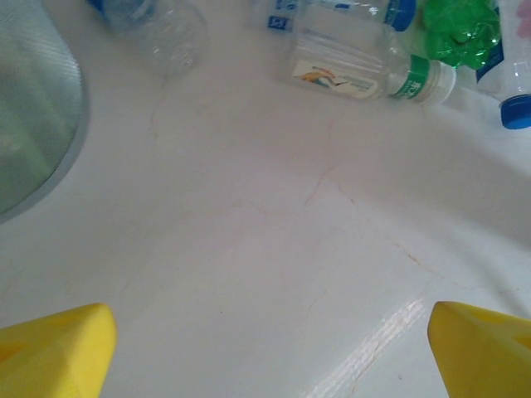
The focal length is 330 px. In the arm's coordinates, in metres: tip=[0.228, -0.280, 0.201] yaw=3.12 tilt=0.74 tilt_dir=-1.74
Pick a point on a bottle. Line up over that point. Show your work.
Bottle: pixel (328, 64)
Spot straight below the gripper: (243, 303)
Error right in the image ≈ 0.068 m
Error up in the image ≈ 0.194 m
Image right, in the arm's axes = (cos(yaw), sin(yaw)) = (cos(3.12), sin(3.12)) = (-1.000, 0.022)
Image up, in the arm's axes = (-sin(yaw), cos(yaw)) = (-0.022, -1.000)
Move = error right × image right + error up × image up = 0.068 × (-1.000, 0.022) + 0.194 × (-0.022, -1.000) = (-0.072, -0.193) m
Target = tip + move = (0.228, -0.280) + (-0.072, -0.193) = (0.156, -0.473) m
Distance to move = √((-0.072)² + (-0.193)²) = 0.206 m
Lined up to begin with (within 0.02 m)? 0.206 ≥ 0.02, so no
